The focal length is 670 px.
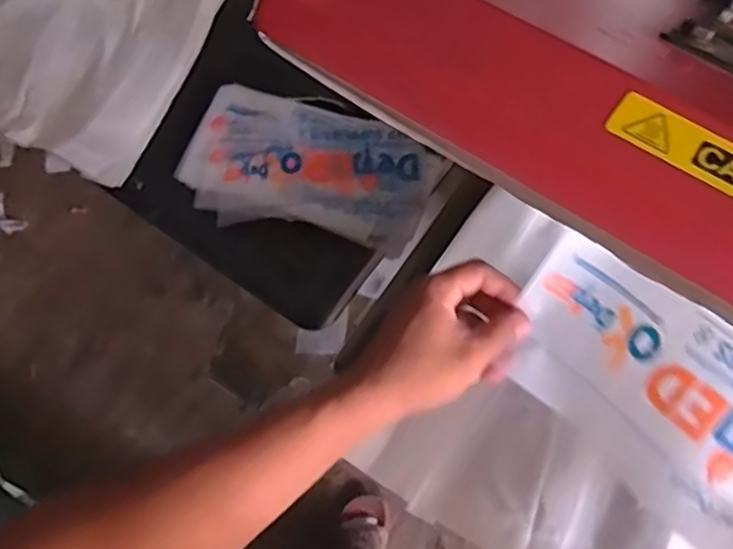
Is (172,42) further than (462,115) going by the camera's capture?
Yes

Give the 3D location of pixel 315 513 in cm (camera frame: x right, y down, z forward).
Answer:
(-9.6, 49.2, 141.2)

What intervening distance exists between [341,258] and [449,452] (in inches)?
10.84

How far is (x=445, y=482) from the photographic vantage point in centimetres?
52.9

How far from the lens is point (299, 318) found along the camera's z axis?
74.7 cm

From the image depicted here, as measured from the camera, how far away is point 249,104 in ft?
2.668

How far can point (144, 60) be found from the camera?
2.898ft

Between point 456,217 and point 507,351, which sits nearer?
point 507,351

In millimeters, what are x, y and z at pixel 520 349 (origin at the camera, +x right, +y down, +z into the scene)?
(111, 53, 463)

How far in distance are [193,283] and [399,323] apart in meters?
1.269

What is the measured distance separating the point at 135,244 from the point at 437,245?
49.41 inches

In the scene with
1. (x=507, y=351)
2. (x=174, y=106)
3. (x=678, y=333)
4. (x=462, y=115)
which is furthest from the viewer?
(x=174, y=106)

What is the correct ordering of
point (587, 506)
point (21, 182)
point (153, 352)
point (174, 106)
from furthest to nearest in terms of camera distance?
point (21, 182) → point (153, 352) → point (174, 106) → point (587, 506)

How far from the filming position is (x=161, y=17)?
0.909 m

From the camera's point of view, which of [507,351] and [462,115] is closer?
[462,115]

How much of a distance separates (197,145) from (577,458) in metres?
0.553

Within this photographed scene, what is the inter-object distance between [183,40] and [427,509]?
667mm

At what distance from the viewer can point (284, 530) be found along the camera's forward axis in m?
1.394

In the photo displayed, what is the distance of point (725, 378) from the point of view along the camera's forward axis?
1.269 ft

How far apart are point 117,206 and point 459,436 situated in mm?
1392

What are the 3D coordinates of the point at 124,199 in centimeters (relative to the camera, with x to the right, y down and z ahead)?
(-27.4, -8.8, 81.7)

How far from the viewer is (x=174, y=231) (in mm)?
794

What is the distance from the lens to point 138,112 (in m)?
0.855
